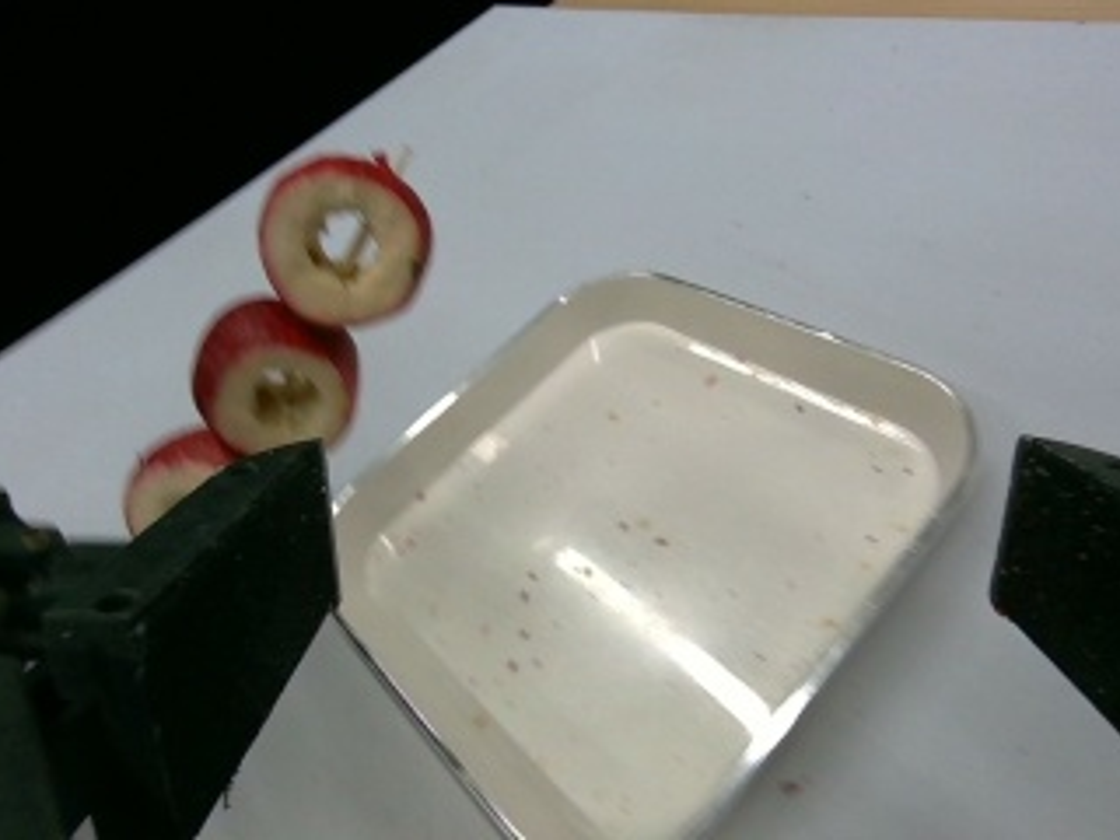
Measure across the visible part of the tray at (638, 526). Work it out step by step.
Real size ≈ 15.1 cm
Opposite edges: (448, 762), (791, 324)
Size in pixels = √((791 - 448)² + (762 - 324)²) = 556 px
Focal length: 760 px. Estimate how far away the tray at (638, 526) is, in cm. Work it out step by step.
Depth = focal length × real size / size in pixels = 760 × 15.1 / 556 = 20.6 cm
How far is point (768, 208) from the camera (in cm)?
29.8
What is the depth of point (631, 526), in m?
0.216
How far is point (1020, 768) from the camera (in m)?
0.151
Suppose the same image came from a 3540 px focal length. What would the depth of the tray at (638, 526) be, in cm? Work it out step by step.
Depth = focal length × real size / size in pixels = 3540 × 15.1 / 556 = 96.1 cm
